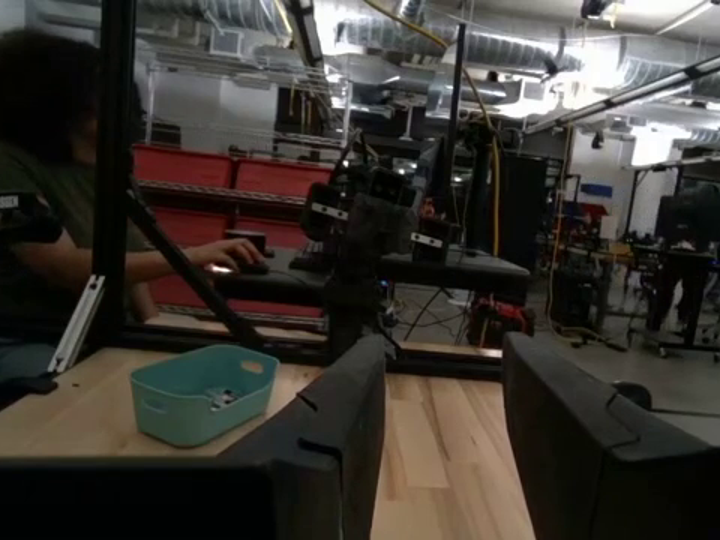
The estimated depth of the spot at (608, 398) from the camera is 0.071 m.
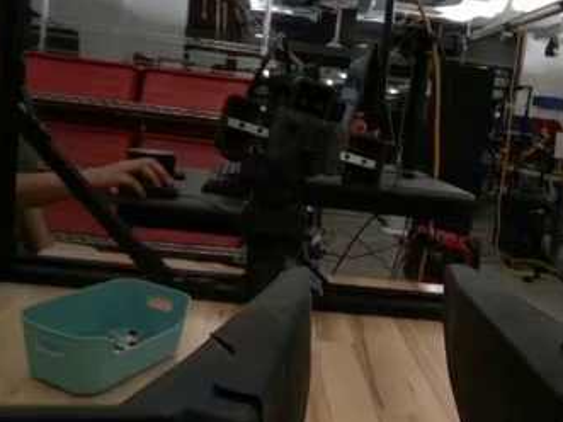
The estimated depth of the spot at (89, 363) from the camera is 0.482 m.
